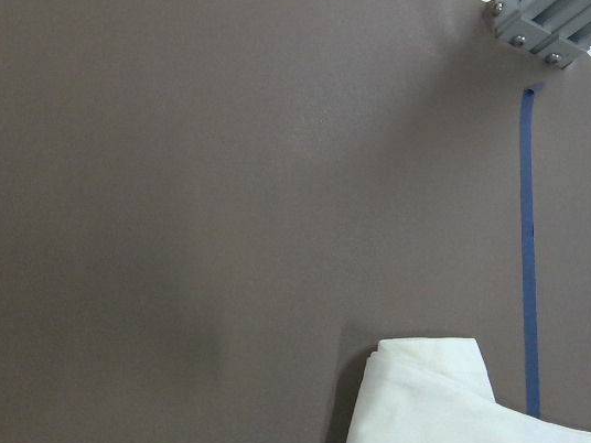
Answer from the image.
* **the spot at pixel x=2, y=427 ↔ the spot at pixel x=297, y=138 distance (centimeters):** 17.9
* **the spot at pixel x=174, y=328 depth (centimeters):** 21.7
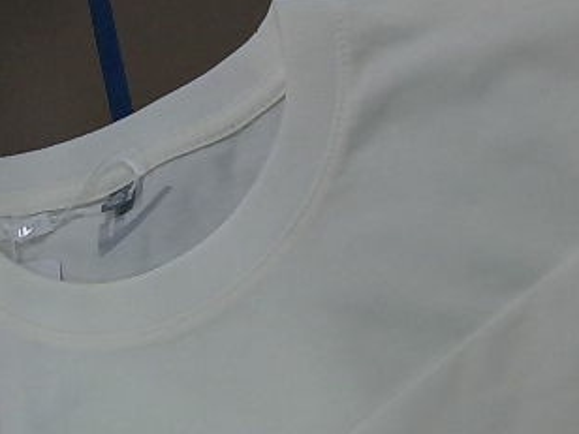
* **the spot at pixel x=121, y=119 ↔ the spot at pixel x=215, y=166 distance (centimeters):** 4.9
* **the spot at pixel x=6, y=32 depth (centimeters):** 37.9
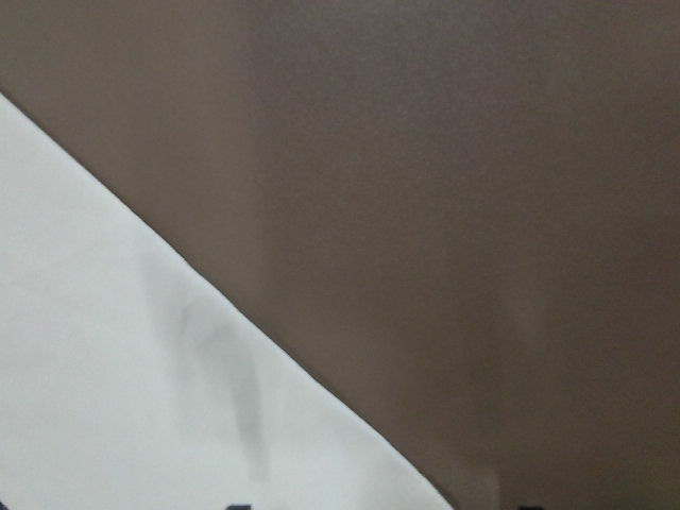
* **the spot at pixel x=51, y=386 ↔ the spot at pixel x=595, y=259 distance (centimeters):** 20.5
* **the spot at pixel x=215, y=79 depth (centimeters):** 17.4
